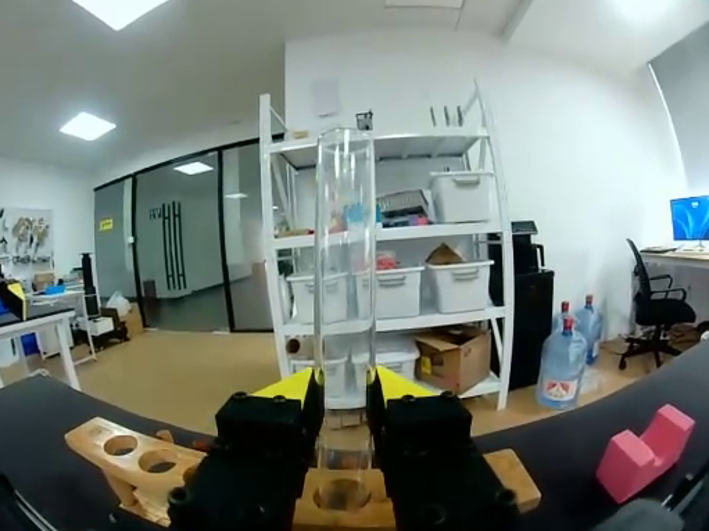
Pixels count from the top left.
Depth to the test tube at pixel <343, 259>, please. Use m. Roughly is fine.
0.1
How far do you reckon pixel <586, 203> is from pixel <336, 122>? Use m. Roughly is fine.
1.9
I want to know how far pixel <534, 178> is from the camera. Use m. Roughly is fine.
1.7
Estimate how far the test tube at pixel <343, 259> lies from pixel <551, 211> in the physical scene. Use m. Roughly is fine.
2.1
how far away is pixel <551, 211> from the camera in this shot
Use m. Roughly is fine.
1.7
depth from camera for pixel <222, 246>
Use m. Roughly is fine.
3.2
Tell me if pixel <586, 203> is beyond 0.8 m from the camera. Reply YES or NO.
YES
